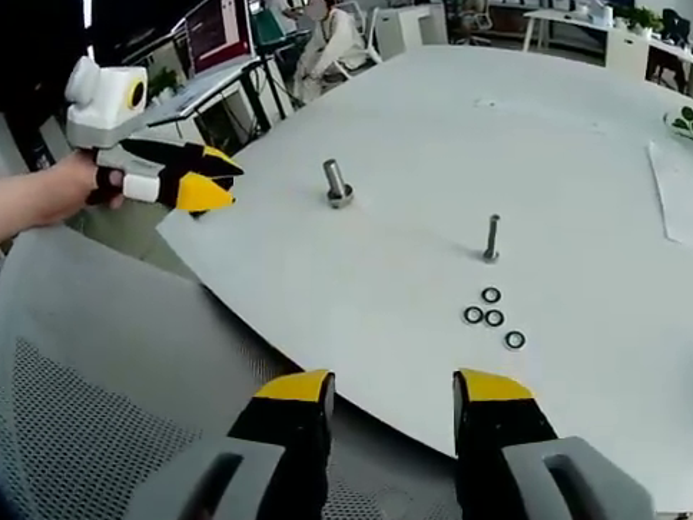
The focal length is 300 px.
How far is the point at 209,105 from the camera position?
1940 millimetres

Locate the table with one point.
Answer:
[574,158]

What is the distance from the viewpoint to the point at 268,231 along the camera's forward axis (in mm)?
426

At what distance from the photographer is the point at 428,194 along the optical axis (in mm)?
382

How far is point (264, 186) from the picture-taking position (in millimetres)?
515

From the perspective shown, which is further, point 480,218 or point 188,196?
point 480,218

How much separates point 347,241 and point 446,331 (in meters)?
0.166

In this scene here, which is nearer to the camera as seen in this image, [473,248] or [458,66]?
[473,248]

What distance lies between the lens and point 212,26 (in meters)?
0.616

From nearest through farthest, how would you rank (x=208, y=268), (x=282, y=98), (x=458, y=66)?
(x=208, y=268) → (x=458, y=66) → (x=282, y=98)

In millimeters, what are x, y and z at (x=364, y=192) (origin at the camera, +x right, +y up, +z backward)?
(25, 95, -421)

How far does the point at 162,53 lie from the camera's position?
3.391 m

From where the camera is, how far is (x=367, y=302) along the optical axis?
302 mm

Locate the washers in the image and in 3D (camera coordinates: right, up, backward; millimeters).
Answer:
(488,315), at (129, -53, -252)

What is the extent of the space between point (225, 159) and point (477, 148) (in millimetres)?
367

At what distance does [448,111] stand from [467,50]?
23.91 inches

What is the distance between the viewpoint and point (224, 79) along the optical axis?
0.583m

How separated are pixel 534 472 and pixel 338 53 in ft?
8.577

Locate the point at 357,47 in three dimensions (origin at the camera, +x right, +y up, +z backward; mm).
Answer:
(42, 1752, -2071)

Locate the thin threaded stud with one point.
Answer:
(491, 237)
